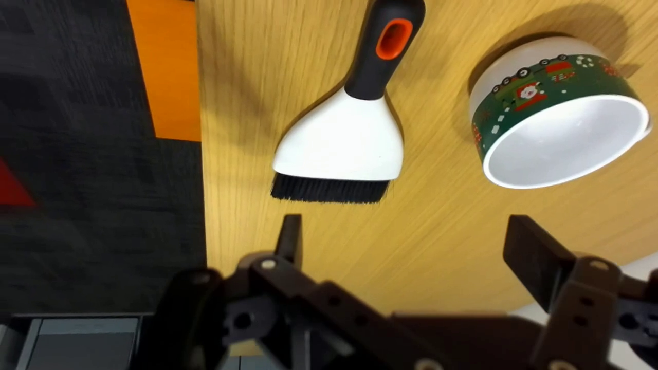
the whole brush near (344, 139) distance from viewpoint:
1.2 feet.
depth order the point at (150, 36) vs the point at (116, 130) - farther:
The point at (116, 130).
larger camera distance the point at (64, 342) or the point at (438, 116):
The point at (64, 342).
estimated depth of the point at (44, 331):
10.8 feet.
